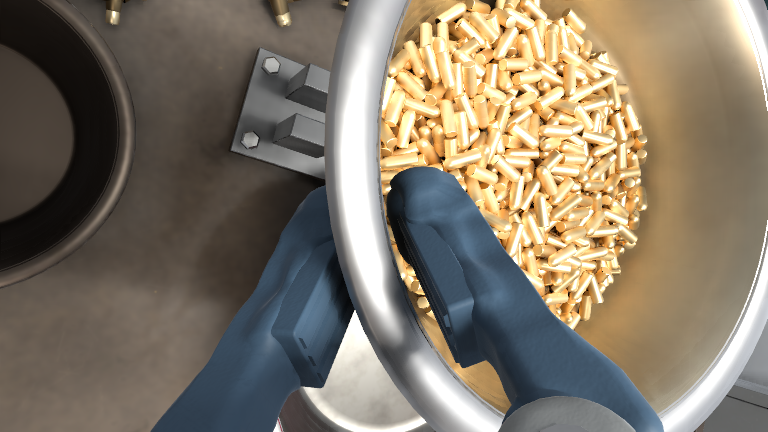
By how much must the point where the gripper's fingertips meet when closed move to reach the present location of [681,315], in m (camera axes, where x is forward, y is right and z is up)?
(0.036, 0.089, -0.030)

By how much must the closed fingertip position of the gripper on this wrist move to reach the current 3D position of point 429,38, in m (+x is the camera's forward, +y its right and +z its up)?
(0.015, 0.012, 0.046)

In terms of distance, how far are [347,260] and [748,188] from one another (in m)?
0.14

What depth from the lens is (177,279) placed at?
0.33 metres

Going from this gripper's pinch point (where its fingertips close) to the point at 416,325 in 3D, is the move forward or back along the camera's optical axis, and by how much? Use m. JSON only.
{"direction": "back", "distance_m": 0.023}

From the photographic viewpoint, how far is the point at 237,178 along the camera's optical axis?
34.3 cm

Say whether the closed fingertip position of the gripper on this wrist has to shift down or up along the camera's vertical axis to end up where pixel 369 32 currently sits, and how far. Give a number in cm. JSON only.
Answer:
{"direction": "up", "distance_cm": 3.2}

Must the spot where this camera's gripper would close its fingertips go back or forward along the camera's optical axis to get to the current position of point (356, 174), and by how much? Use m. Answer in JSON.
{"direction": "back", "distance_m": 0.029}

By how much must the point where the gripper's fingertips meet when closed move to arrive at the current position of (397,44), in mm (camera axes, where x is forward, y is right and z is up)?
(10, 3, 43)

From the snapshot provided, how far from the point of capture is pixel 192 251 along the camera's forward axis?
0.33 m

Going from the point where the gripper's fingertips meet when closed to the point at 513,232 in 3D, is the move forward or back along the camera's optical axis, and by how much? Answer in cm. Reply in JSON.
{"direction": "forward", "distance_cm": 1.9}

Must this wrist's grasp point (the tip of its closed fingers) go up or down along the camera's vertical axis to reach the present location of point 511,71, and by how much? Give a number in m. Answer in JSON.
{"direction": "up", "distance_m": 0.040}

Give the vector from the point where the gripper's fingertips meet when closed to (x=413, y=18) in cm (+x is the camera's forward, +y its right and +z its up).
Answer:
(0.7, 0.7, 4.8)

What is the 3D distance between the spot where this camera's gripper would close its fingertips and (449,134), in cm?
2.7

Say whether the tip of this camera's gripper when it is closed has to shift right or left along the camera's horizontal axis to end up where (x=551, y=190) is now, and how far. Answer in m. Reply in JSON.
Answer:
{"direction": "right", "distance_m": 0.046}

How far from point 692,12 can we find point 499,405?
125 mm

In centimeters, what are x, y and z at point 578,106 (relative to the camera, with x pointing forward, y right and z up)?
(15.3, 5.6, 3.2)

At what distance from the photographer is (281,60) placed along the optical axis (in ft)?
1.13

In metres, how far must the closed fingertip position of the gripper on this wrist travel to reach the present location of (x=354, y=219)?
0.03

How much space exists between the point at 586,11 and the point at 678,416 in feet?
0.39
